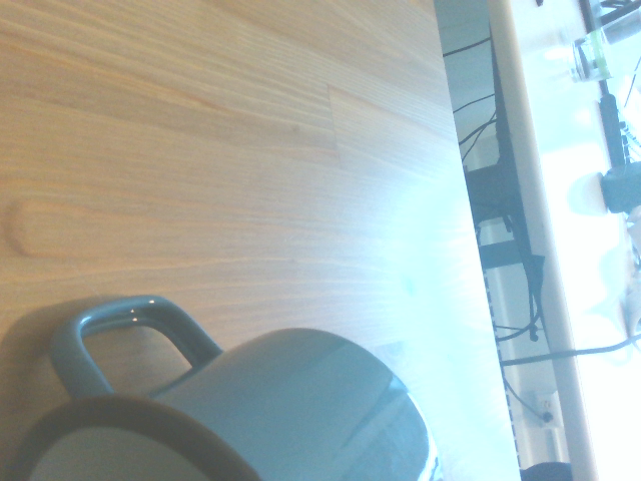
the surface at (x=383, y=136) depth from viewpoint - 36.2 cm
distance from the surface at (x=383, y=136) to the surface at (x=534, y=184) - 29.1 cm
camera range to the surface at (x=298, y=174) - 28.0 cm
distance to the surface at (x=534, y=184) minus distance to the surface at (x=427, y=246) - 21.3 cm
